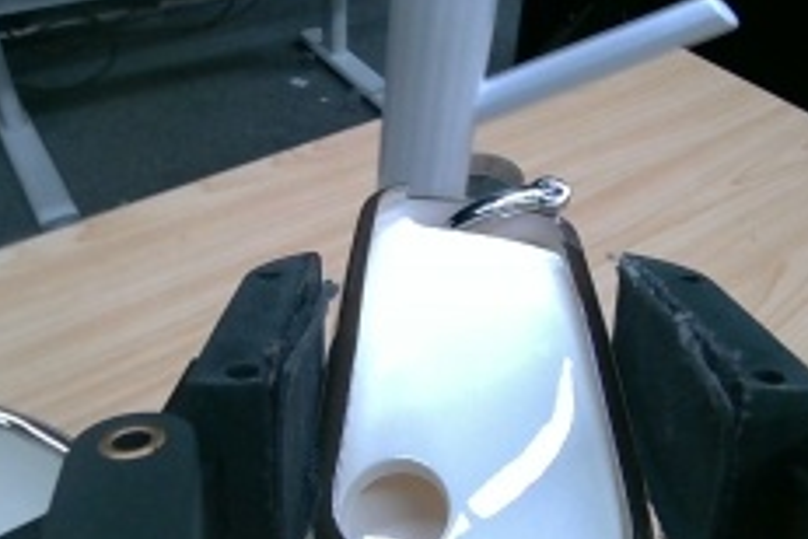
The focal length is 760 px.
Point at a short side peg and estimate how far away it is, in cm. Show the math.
Location: (606, 50)
Opposite edges: (477, 99), (730, 7)
Apparent size = √((730 − 477)² + (99 − 7)²) = 269 px
Real size ≈ 4.7 cm
Depth = focal length × real size / apparent size = 760 × 4.7 / 269 = 13.3 cm
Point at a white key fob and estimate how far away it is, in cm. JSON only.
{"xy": [477, 414], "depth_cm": 8.4}
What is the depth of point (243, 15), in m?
2.019
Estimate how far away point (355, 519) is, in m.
0.075
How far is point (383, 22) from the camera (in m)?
2.066
